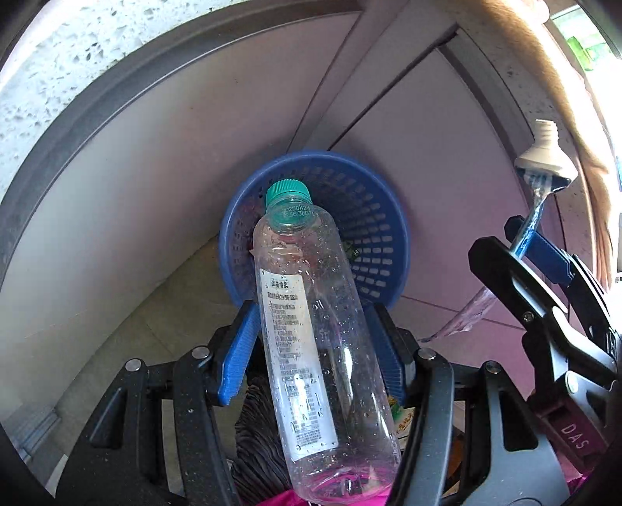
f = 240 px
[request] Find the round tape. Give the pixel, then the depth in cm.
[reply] This photo doesn't show any round tape.
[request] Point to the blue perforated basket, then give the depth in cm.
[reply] [373, 217], 36cm
